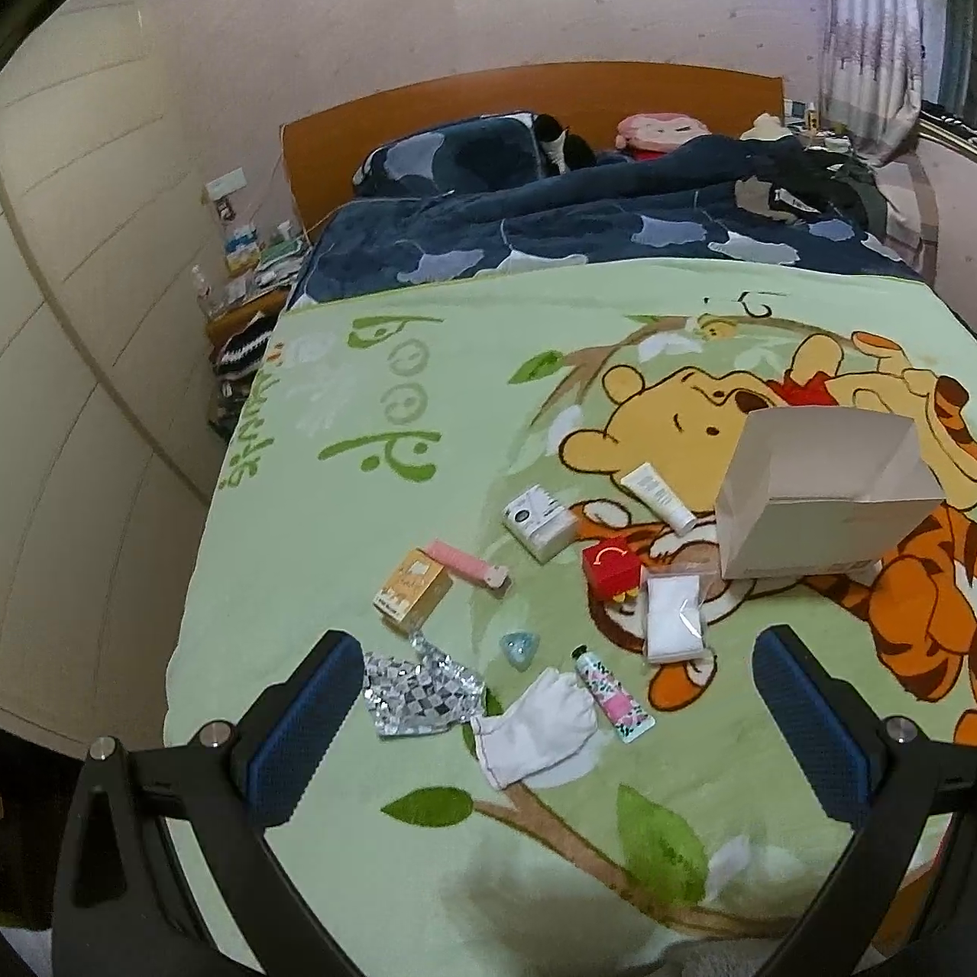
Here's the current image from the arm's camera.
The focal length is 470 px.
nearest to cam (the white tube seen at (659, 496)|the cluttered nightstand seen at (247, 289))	the white tube
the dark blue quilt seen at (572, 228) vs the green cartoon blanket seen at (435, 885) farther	the dark blue quilt
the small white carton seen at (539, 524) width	3.2 inches
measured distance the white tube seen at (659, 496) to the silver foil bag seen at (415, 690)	13.7 inches
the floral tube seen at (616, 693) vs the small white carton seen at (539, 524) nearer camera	the floral tube
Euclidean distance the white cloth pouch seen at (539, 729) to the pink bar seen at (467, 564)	7.8 inches
